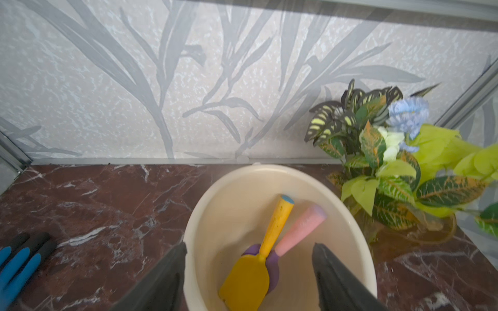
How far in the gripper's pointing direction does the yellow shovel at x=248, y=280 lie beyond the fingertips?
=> 10.5 centimeters
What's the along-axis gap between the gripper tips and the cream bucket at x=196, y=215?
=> 9.9 centimeters
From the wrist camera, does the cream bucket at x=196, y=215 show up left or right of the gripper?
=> left
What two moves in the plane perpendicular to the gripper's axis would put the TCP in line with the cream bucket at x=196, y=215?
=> left 6.3 centimeters / down 7.3 centimeters
